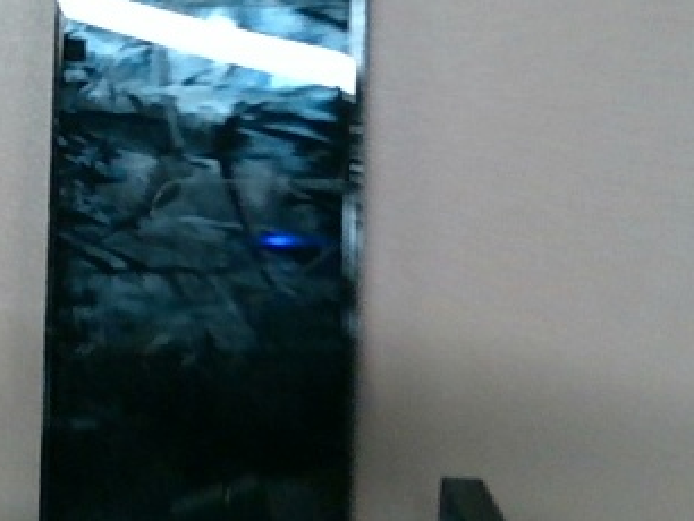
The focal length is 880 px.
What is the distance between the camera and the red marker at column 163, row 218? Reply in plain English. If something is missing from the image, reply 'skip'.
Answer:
skip
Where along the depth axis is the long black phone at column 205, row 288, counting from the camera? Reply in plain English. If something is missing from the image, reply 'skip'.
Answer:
Relative to the camera, the long black phone at column 205, row 288 sits at a depth of 19.9 centimeters.
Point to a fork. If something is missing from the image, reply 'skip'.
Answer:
skip
